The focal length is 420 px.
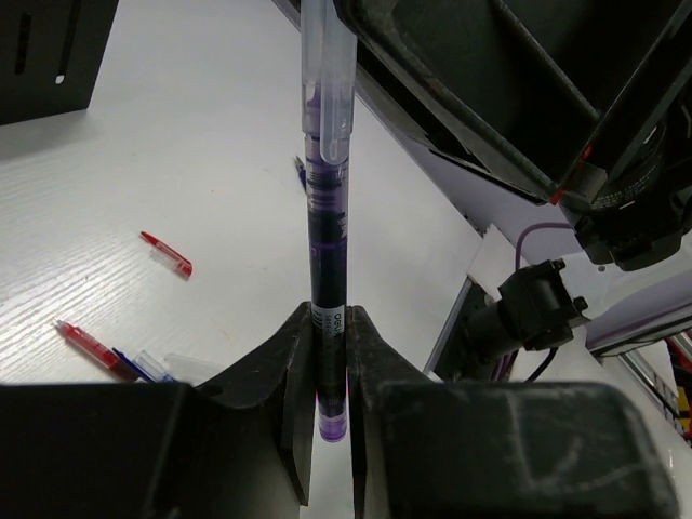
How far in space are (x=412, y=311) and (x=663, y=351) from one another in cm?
88.9

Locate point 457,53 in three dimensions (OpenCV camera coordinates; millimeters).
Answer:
(22, -44, 87)

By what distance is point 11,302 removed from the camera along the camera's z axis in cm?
26.0

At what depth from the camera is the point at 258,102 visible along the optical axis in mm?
527

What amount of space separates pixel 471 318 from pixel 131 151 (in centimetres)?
42.1

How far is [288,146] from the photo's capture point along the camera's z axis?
0.517 m

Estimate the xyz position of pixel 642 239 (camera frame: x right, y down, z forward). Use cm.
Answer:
(15.7, -1.4, 22.3)

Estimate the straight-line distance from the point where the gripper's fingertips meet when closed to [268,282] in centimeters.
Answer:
25.4

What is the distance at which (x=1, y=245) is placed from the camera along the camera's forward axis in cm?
27.2

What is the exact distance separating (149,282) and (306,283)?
0.489ft

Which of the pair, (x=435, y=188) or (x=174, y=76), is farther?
(x=435, y=188)

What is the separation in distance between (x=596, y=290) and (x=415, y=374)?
405mm

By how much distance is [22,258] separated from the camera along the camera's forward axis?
276mm

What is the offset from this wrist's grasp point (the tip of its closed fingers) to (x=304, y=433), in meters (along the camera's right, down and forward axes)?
(-0.005, 0.025, -0.045)

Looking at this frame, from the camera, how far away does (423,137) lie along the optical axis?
0.133 m

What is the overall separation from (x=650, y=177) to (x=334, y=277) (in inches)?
7.44

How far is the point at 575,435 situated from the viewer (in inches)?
1.24

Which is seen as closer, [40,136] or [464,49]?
[464,49]

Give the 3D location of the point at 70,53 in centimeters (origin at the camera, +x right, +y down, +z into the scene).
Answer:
(-20.1, -15.3, 30.3)

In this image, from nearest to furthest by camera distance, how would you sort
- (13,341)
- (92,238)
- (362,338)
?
1. (362,338)
2. (13,341)
3. (92,238)

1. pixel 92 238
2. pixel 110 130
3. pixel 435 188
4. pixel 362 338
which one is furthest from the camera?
pixel 435 188

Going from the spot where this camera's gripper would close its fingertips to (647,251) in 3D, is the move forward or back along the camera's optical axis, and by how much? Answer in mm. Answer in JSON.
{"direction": "forward", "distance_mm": 79}

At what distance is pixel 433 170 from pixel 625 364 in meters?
0.552

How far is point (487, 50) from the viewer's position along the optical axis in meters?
0.092

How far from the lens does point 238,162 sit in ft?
1.471

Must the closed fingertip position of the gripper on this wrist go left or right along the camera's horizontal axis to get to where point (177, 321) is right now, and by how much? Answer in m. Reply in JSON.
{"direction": "left", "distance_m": 0.124}

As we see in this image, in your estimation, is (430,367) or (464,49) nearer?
(464,49)
